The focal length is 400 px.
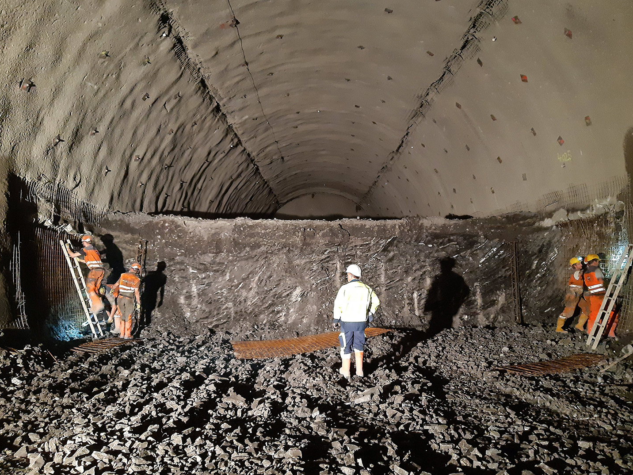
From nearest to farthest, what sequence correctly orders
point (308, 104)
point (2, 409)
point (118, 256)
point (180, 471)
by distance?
point (180, 471), point (2, 409), point (118, 256), point (308, 104)

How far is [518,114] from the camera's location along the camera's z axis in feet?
18.6

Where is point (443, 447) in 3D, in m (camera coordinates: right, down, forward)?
(0.93, 1.54, 2.89)

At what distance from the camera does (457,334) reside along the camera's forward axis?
6.09 m

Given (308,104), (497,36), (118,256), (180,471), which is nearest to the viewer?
(180,471)

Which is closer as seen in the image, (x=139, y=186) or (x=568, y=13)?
(x=568, y=13)

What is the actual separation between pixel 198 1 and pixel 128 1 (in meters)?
0.82

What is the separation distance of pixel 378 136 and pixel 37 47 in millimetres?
6172

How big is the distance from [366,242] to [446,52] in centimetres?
295

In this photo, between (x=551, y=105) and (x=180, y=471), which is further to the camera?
(x=551, y=105)

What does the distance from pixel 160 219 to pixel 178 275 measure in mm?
915

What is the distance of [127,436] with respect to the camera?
2.97 m

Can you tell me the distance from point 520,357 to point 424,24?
179 inches

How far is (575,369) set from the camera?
4.49 metres

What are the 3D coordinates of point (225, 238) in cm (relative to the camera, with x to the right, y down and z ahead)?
(-140, 1, 615)

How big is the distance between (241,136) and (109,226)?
3.44 m

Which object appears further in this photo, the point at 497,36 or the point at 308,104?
the point at 308,104

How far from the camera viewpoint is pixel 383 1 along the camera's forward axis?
16.6ft

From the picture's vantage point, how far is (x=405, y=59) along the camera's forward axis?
19.7 ft

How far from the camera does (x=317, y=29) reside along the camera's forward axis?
5.79 metres

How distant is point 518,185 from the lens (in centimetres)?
636

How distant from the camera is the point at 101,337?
5.72 meters

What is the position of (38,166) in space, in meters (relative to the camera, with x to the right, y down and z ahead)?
(-3.48, -0.89, 5.01)
